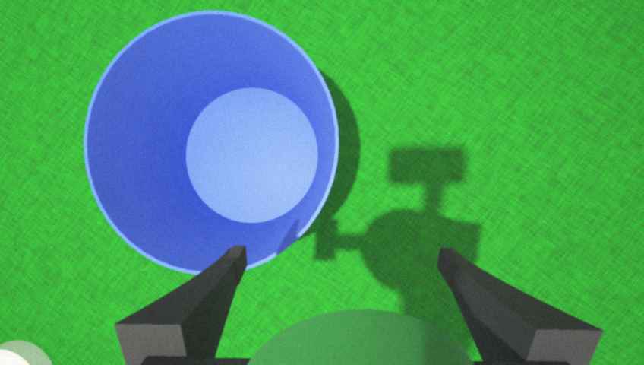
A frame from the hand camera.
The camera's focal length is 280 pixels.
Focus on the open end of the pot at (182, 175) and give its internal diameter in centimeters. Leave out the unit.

17.7

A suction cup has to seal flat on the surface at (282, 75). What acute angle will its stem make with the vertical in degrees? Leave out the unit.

77

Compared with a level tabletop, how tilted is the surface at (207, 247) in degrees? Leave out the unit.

78

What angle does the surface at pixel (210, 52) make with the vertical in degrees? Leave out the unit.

12

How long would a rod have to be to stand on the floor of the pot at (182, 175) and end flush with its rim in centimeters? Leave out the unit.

9.2

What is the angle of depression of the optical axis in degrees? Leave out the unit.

86

